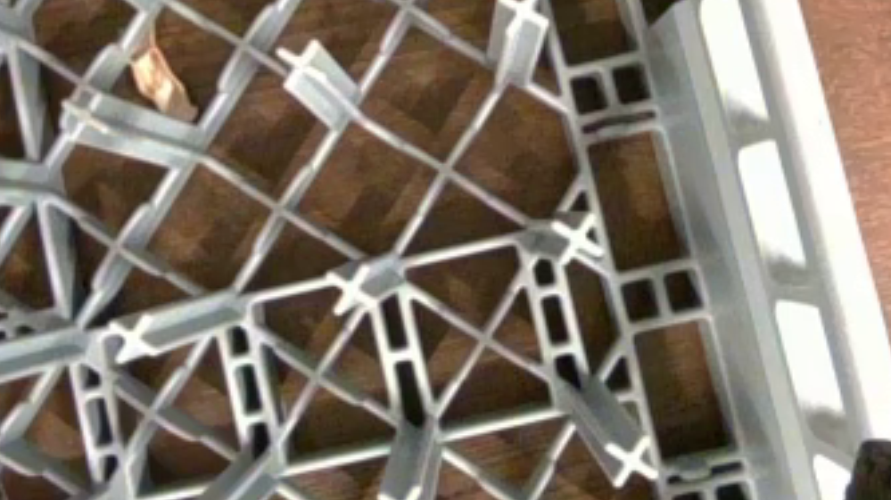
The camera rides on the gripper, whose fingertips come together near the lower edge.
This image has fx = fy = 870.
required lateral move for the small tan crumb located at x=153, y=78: left
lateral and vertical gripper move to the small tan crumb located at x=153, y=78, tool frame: 9.4 centimetres to the left, then 2.5 centimetres down
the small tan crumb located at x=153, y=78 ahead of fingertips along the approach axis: 21.2 centimetres
